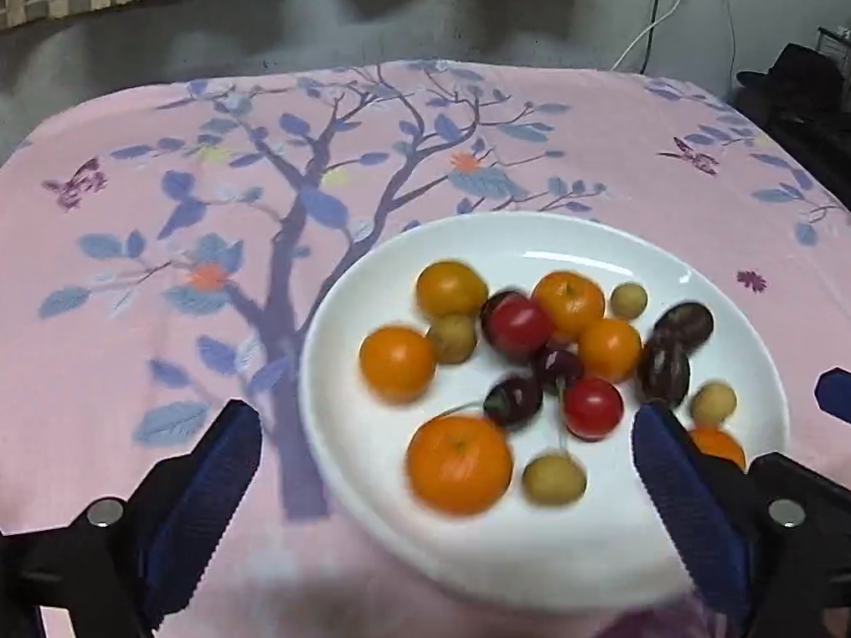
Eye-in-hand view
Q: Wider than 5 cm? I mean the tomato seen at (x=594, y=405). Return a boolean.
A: False
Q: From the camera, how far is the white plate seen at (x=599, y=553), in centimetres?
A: Approx. 19.6 cm
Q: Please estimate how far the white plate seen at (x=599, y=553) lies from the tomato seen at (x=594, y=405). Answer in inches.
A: Approx. 2.7 in
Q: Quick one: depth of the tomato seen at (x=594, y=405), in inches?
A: Approx. 9.0 in
